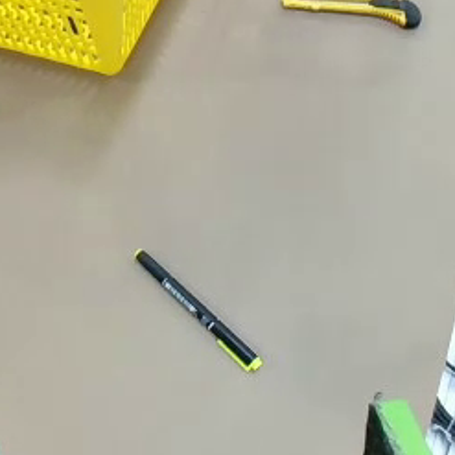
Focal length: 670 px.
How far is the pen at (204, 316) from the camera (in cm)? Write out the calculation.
Actual size ≈ 13.2 cm
Edges: (139, 251), (257, 368)
Apparent size = √((257 − 139)² + (368 − 251)²) = 166 px
Distance = focal length × actual size / apparent size = 670 × 13.2 / 166 = 53.3 cm
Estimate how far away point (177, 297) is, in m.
0.519
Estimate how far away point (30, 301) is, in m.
0.533
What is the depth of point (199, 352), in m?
0.505
